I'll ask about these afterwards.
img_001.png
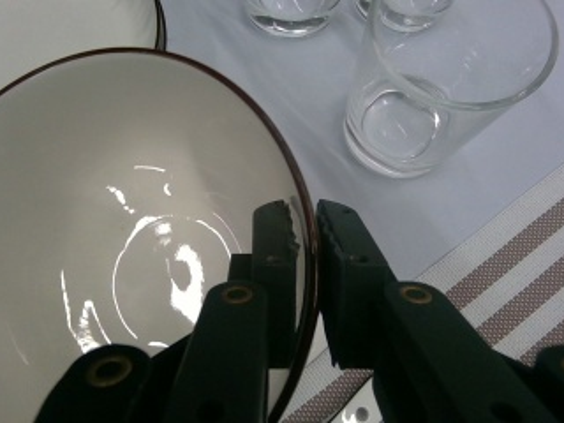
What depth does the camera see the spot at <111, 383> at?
5.4 cm

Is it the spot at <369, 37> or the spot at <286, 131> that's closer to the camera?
the spot at <369, 37>

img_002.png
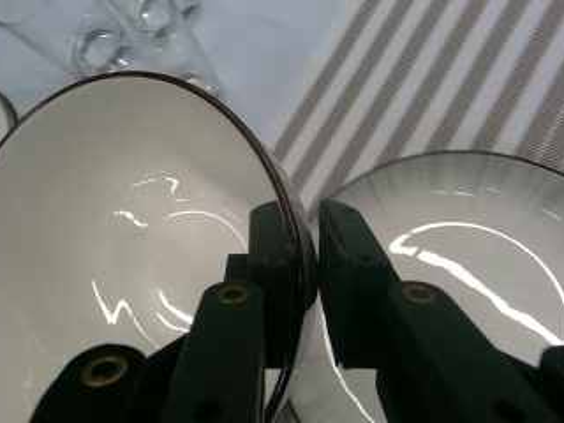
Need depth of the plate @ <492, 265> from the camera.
20.8 cm

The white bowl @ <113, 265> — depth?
16.4 cm

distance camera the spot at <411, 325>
6.3 cm

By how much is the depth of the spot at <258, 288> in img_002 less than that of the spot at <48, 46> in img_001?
16.4 cm

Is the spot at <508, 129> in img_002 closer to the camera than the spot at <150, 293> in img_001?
no

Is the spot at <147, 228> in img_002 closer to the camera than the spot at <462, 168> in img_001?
yes

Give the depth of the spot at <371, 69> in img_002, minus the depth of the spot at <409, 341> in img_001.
20.3 cm

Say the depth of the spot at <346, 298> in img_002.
7.6 cm

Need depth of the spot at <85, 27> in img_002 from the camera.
33.4 cm

